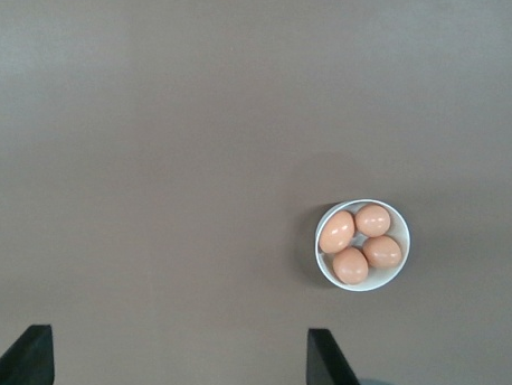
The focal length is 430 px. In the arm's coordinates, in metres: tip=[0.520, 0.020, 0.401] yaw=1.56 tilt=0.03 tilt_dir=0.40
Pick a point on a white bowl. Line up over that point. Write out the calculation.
White bowl: at (378, 278)
Where the gripper would land: (198, 181)
Offset right in the image ≈ 0.226 m
Offset up in the image ≈ -0.122 m
Image right, in the arm's axes = (cos(yaw), sin(yaw)) = (cos(1.56), sin(1.56)) = (0.011, 1.000)
Image up, in the arm's axes = (-sin(yaw), cos(yaw)) = (-1.000, 0.011)
Move = offset right · image right + offset up · image up = 0.226 · (0.011, 1.000) + (-0.122) · (-1.000, 0.011) = (0.124, 0.225) m
Goal = tip + move = (0.520, 0.020) + (0.124, 0.225) = (0.644, 0.245) m
Distance to move = √(0.124² + 0.225²) = 0.257 m
Already lined up (within 0.02 m)? 0.257 ≥ 0.02, so no
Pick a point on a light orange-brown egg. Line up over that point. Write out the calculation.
Light orange-brown egg: at (382, 251)
Where the gripper would land: (198, 181)
Offset right in the image ≈ 0.228 m
Offset up in the image ≈ -0.085 m
Image right, in the arm's axes = (cos(yaw), sin(yaw)) = (cos(1.56), sin(1.56)) = (0.011, 1.000)
Image up, in the arm's axes = (-sin(yaw), cos(yaw)) = (-1.000, 0.011)
Move = offset right · image right + offset up · image up = 0.228 · (0.011, 1.000) + (-0.085) · (-1.000, 0.011) = (0.088, 0.227) m
Goal = tip + move = (0.520, 0.020) + (0.088, 0.227) = (0.608, 0.247) m
Distance to move = √(0.088² + 0.227²) = 0.243 m
Already lined up (within 0.02 m)? 0.243 ≥ 0.02, so no
